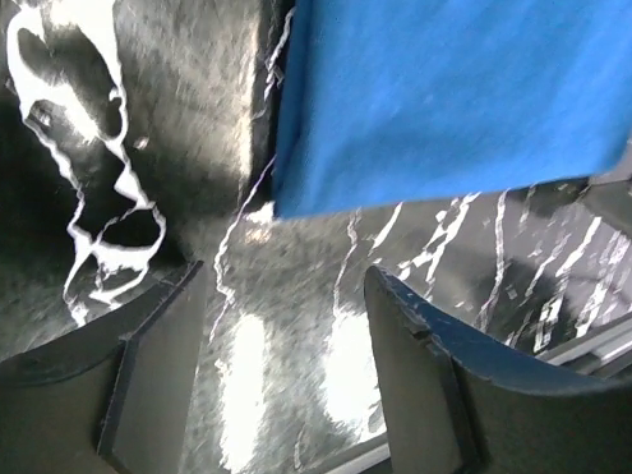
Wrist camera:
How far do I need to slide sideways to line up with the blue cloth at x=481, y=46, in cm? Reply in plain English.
The horizontal offset in the image from the tool tip to the blue cloth at x=481, y=46 is 7.0 centimetres right.

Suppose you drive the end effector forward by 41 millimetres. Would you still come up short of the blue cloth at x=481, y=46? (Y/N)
Y.

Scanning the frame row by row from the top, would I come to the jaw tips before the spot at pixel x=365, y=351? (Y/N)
Y.

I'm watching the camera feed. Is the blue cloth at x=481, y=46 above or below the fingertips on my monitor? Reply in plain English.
The blue cloth at x=481, y=46 appears above the fingertips in the photo.

